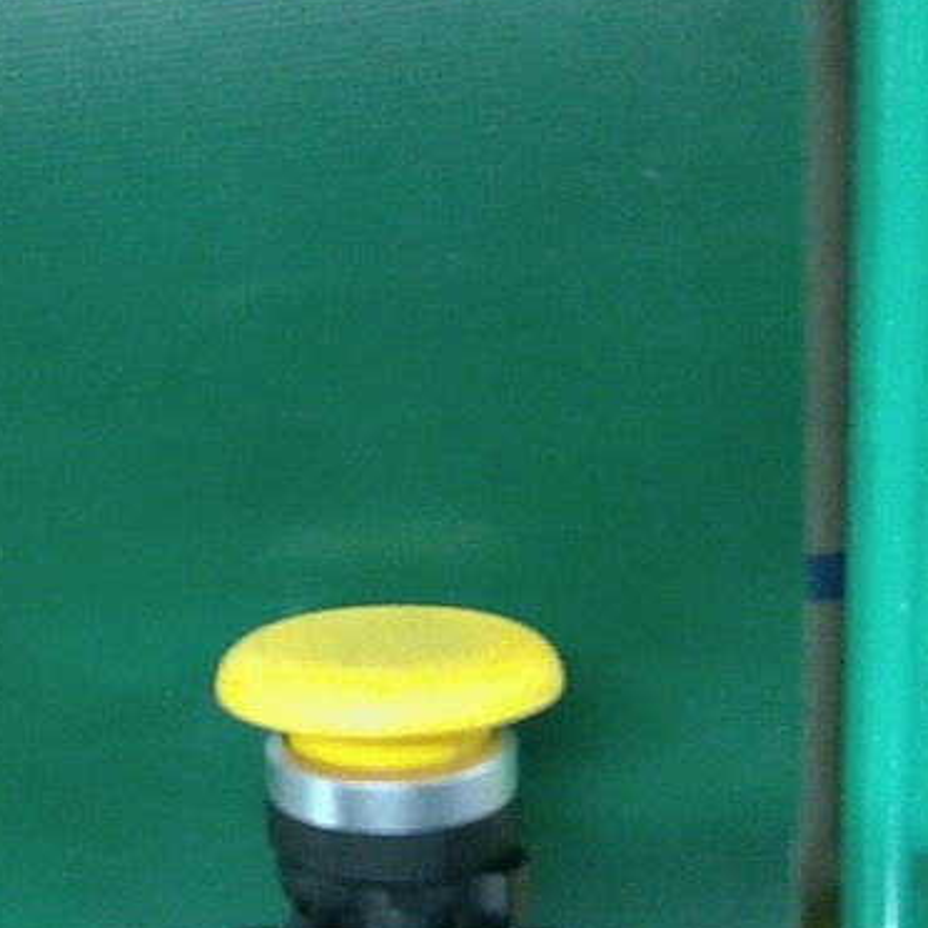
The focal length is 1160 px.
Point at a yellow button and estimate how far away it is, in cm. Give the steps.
Position in the image: (377, 689)
Edges: (215, 691), (562, 691)
Apparent size = 562 - 215 = 347 px
Actual size: about 4.4 cm
Depth = focal length * actual size / apparent size = 1160 * 4.4 / 347 = 14.7 cm
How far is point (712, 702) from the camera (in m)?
0.18
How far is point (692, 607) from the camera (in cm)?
17.9
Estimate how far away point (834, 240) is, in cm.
21.4
